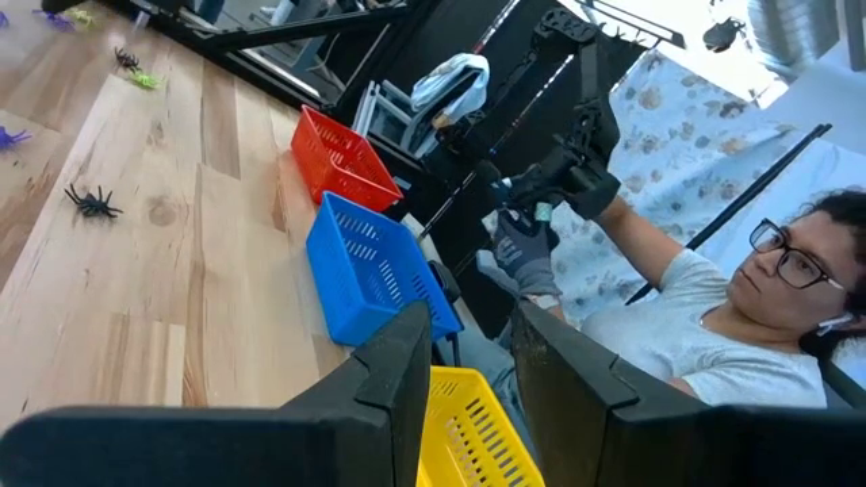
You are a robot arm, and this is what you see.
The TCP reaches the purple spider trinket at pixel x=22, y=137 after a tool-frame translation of 30.2 centimetres left, 2.4 centimetres up and 21.5 centimetres forward.
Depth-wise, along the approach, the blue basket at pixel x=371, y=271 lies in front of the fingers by 34.9 centimetres.
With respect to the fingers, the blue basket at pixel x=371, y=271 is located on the left.
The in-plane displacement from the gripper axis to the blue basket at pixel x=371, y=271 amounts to 8.3 centimetres left and 13.4 centimetres down.
